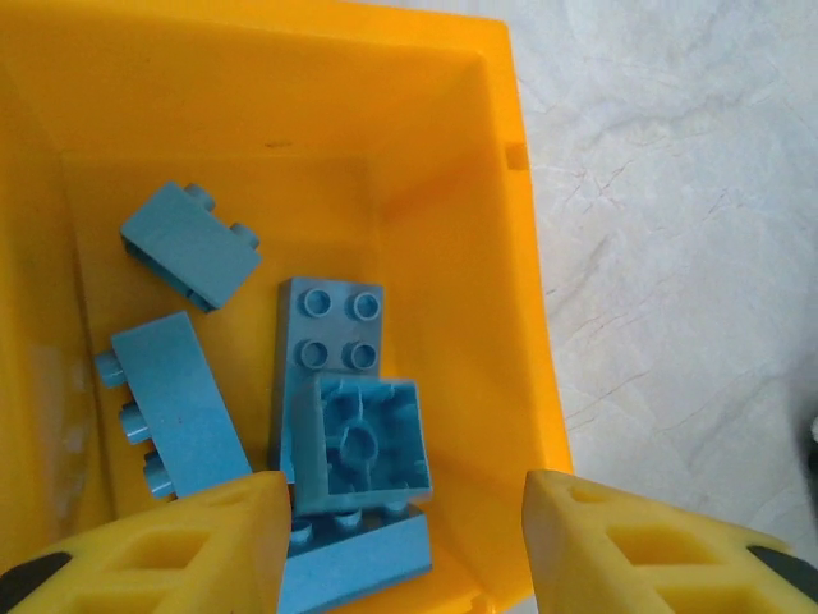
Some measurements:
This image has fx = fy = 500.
the yellow bin at (524,293) offset from gripper (L/R)	3.0 centimeters right.
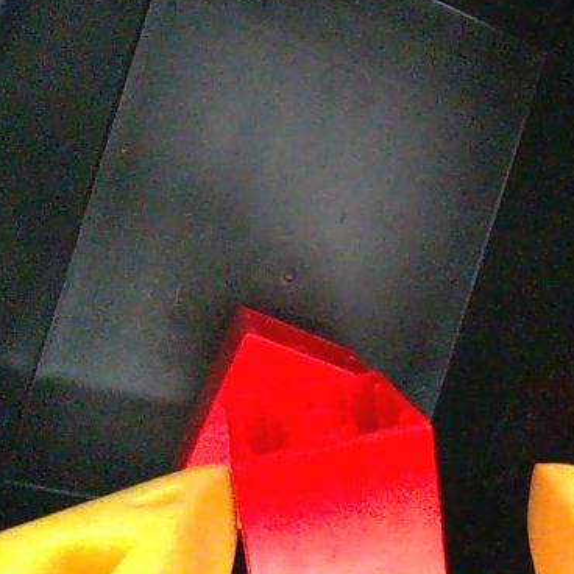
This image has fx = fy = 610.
the red lego offset from gripper (L/R)	0.6 centimeters left.
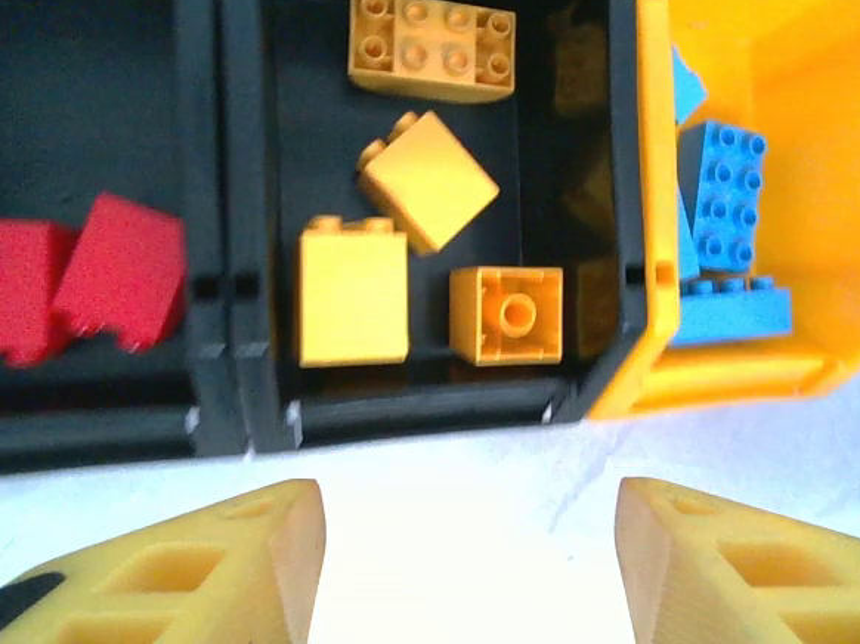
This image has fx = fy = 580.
the containers at (248,216) offset from gripper (L/R)	5.5 centimeters left.
